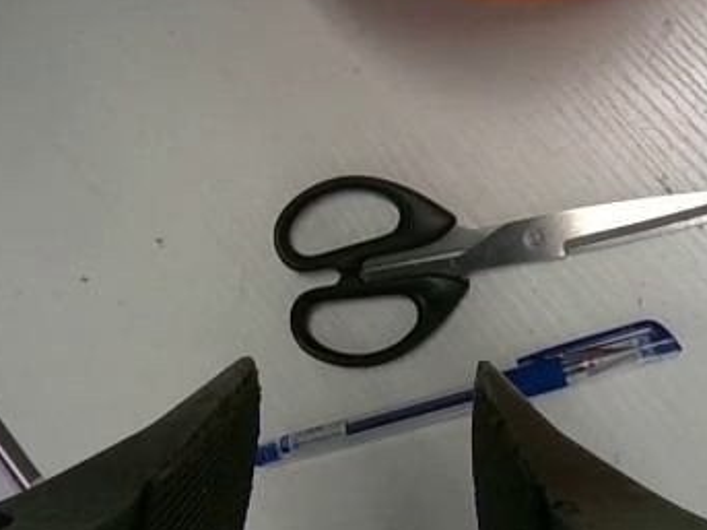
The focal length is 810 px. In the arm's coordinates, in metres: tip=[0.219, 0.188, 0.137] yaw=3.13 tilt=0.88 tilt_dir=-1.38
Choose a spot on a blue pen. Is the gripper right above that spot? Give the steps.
Blue pen: at (551, 370)
Going straight down, the gripper lands at: (468, 329)
Offset right in the image ≈ 0.027 m
Offset up in the image ≈ -0.013 m
Image right, in the arm's axes = (cos(yaw), sin(yaw)) = (cos(3.13), sin(3.13)) = (-1.000, 0.012)
Image up, in the arm's axes = (-sin(yaw), cos(yaw)) = (-0.012, -1.000)
Move = offset right × image right + offset up × image up = 0.027 × (-1.000, 0.012) + (-0.013) × (-0.012, -1.000) = (-0.027, 0.013) m
Target = tip + move = (0.219, 0.188) + (-0.027, 0.013) = (0.192, 0.201) m
Length of the move = √((-0.027)² + 0.013²) = 0.030 m
Lined up (within 0.02 m)? 0.030 ≥ 0.02, so no
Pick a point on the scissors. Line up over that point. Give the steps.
Scissors: at (423, 262)
Going straight down, the gripper lands at: (468, 329)
Offset right in the image ≈ -0.015 m
Offset up in the image ≈ 0.022 m
Image right, in the arm's axes = (cos(yaw), sin(yaw)) = (cos(3.13), sin(3.13)) = (-1.000, 0.012)
Image up, in the arm's axes = (-sin(yaw), cos(yaw)) = (-0.012, -1.000)
Move = offset right × image right + offset up × image up = -0.015 × (-1.000, 0.012) + 0.022 × (-0.012, -1.000) = (0.015, -0.022) m
Target = tip + move = (0.219, 0.188) + (0.015, -0.022) = (0.234, 0.166) m
Length of the move = √(0.015² + (-0.022)²) = 0.027 m
Already lined up (within 0.02 m)? 0.027 ≥ 0.02, so no
